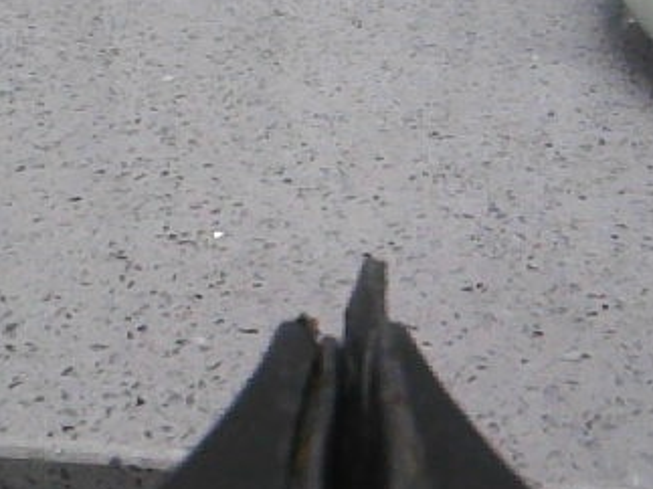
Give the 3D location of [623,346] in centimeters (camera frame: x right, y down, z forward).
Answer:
(6.4, 2.2, 21.6)

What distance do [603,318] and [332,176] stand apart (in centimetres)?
8.3

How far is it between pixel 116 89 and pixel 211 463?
0.762ft

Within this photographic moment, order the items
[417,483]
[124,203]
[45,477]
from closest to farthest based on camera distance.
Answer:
1. [417,483]
2. [45,477]
3. [124,203]

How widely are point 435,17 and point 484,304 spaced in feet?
0.553

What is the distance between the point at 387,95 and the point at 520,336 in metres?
0.115

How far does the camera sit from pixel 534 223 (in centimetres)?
25.3

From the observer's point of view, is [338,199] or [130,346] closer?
[130,346]

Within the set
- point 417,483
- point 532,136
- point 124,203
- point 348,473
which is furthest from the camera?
point 532,136

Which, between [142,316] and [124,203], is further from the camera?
[124,203]

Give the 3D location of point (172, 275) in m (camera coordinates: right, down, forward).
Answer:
(-0.035, 0.007, 0.229)

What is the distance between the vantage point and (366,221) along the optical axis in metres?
0.251

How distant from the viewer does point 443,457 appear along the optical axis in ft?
0.289

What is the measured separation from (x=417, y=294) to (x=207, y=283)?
0.048m

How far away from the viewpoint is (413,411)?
97mm

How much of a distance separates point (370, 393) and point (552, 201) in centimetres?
16.5

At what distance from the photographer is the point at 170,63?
1.048 feet

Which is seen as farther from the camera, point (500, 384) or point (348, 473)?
point (500, 384)

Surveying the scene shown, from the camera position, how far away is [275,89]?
1.008 feet

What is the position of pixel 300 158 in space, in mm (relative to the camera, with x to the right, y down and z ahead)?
(-7, -24, 274)

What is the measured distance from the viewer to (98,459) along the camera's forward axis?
18.5cm

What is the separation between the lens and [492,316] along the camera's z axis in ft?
0.730

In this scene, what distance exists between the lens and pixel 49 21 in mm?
341
